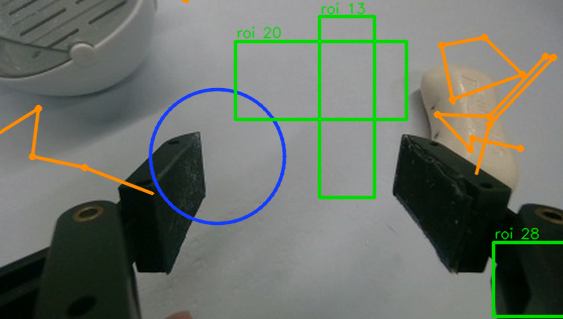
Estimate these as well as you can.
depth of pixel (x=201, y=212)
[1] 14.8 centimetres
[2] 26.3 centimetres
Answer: 1
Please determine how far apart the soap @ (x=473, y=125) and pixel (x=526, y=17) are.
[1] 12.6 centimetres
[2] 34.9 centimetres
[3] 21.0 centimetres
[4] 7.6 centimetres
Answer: 3
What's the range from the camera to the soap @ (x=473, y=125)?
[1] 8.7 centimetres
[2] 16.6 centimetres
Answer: 2
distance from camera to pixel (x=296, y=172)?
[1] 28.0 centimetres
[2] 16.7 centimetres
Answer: 2
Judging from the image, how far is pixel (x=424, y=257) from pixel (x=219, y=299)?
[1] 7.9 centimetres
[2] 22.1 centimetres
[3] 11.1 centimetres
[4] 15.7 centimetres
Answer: 3
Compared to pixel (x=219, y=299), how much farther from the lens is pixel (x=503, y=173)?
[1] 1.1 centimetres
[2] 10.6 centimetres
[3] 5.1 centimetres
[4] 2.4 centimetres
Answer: 4
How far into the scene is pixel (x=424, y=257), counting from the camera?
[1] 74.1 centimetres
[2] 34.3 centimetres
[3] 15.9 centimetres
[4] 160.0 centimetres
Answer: 3
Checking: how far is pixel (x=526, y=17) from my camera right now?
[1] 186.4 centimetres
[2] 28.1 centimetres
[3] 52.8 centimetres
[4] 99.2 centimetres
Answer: 2
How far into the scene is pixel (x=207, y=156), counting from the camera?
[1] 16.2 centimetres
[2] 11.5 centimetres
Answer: 1
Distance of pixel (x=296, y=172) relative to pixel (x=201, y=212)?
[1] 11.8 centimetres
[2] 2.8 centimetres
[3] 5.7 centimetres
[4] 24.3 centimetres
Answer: 3
